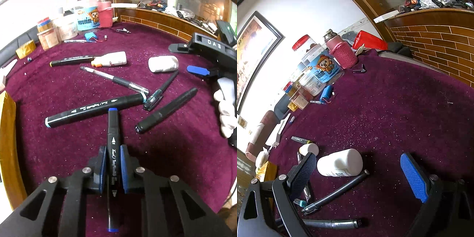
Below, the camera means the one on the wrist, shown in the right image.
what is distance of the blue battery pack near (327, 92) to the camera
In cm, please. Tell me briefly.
In this image, the depth of the blue battery pack near (327, 92) is roughly 35.9 centimetres.
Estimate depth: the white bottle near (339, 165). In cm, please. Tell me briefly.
In camera coordinates, the white bottle near (339, 165) has a depth of 12.4 centimetres.
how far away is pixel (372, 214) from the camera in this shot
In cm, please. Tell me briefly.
Pixel (372, 214) is at a depth of 9.0 centimetres.
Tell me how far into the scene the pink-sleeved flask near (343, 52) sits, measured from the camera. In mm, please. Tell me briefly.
The pink-sleeved flask near (343, 52) lies at roughly 384 millimetres from the camera.
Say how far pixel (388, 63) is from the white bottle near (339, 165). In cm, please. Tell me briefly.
Going straight from pixel (388, 63) to the white bottle near (339, 165) covers 18.6 centimetres.
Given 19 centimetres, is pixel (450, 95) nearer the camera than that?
yes
